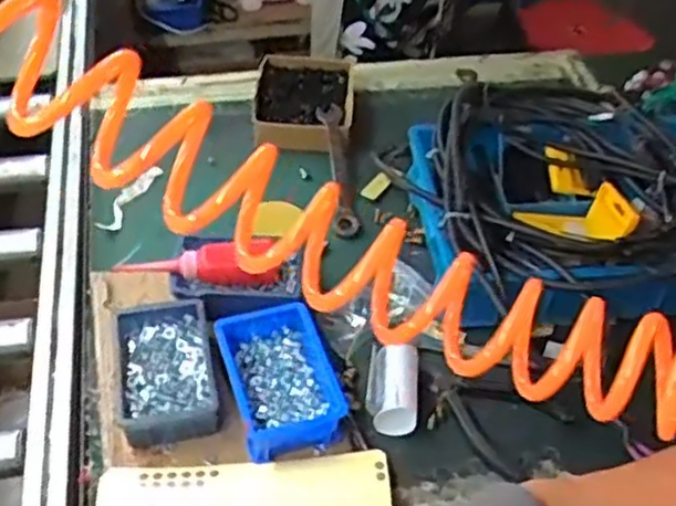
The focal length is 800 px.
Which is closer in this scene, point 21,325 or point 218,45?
point 21,325

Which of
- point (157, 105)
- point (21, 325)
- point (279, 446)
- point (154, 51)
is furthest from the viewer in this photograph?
point (154, 51)

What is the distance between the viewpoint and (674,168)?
3.206 feet

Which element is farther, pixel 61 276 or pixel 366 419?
pixel 61 276

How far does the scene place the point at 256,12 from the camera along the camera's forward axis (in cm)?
221.8

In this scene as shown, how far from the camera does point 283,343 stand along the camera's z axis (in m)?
0.841

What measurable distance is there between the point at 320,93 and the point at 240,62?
1.175 metres

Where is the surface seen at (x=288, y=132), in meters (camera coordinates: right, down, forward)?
(-0.069, -0.167, 1.100)

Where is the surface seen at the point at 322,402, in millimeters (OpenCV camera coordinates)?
(-15, 150, 796)

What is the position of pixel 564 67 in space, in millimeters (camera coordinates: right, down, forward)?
(376, -307, 1325)

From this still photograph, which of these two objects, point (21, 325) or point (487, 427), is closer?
point (487, 427)

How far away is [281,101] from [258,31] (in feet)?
3.408

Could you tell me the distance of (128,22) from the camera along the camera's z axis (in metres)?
2.020

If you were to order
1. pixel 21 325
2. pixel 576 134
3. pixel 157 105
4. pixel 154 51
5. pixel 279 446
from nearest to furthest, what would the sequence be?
pixel 279 446 → pixel 21 325 → pixel 576 134 → pixel 157 105 → pixel 154 51

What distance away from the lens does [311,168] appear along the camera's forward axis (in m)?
1.081

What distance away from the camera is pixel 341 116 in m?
1.105

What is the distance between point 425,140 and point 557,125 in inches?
7.17

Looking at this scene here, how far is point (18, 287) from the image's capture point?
141.8 centimetres

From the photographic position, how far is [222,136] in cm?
111.2

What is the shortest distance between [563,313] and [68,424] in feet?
1.733

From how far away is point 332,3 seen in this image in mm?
1642

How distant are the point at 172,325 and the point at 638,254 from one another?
50.5cm

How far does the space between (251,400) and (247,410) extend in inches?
0.88
